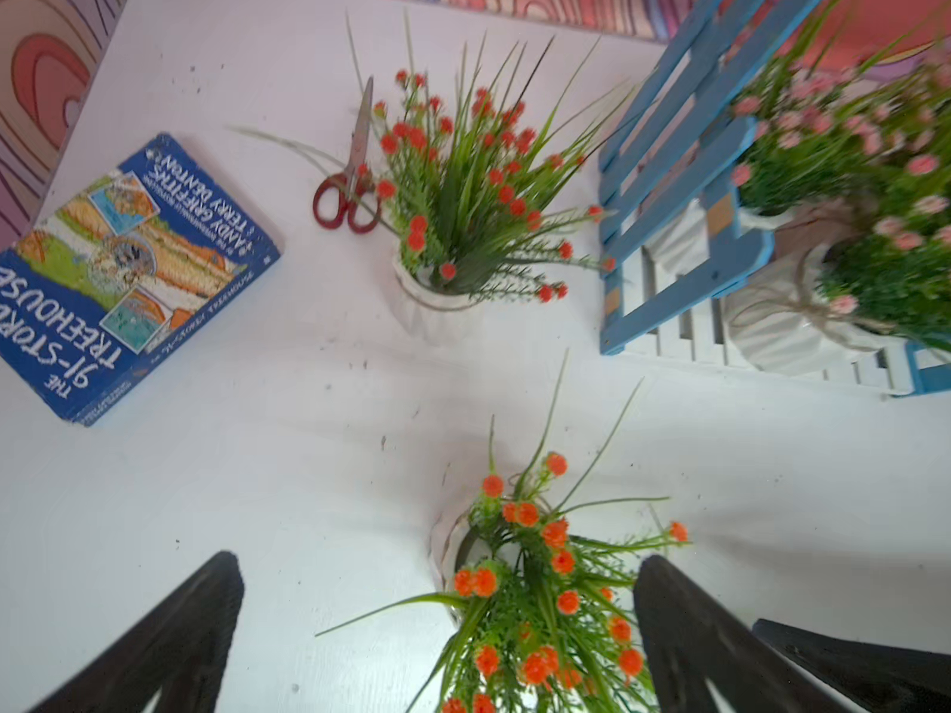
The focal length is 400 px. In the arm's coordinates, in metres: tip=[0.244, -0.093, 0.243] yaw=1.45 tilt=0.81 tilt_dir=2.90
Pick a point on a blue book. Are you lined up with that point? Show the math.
Blue book: at (101, 291)
Going straight down, the gripper lands at: (394, 521)
Offset right in the picture ≈ -0.233 m
Offset up in the picture ≈ 0.160 m
Picture right, in the arm's axes = (cos(yaw), sin(yaw)) = (cos(1.45), sin(1.45)) = (0.121, 0.993)
Picture up, in the arm's axes = (-sin(yaw), cos(yaw)) = (-0.993, 0.121)
Move = offset right × picture right + offset up × picture up = -0.233 × (0.121, 0.993) + 0.160 × (-0.993, 0.121) = (-0.187, -0.212) m
New position = tip + move = (0.244, -0.093) + (-0.187, -0.212) = (0.057, -0.305) m
Distance to move = √((-0.187)² + (-0.212)²) = 0.283 m
Lined up (within 0.02 m)? 0.283 ≥ 0.02, so no
